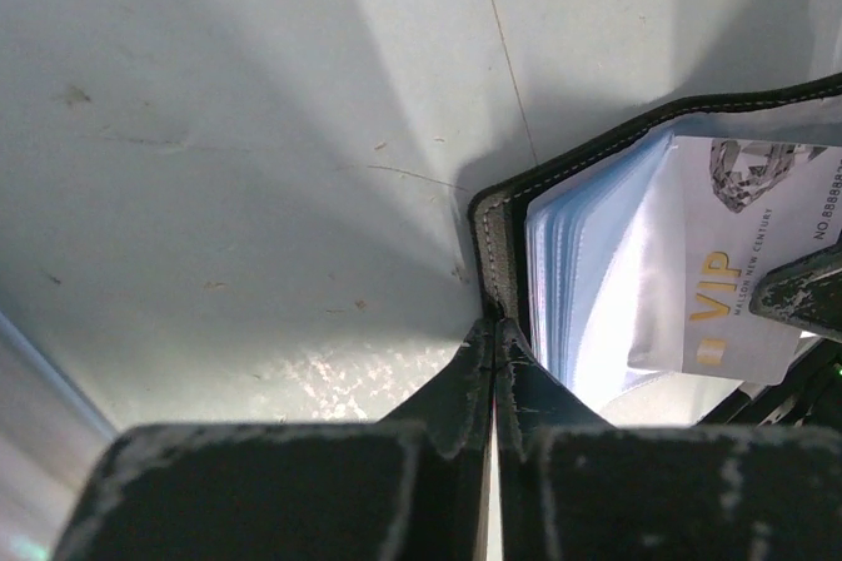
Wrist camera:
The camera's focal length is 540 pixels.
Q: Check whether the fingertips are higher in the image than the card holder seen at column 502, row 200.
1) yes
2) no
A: 2
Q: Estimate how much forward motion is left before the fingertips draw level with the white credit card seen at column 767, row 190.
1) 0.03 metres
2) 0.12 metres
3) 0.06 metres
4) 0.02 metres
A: 1
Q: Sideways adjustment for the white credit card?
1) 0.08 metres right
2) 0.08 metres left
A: 1
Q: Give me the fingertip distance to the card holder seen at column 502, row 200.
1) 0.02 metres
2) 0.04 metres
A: 2
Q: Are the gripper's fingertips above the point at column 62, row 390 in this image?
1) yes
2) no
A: 1
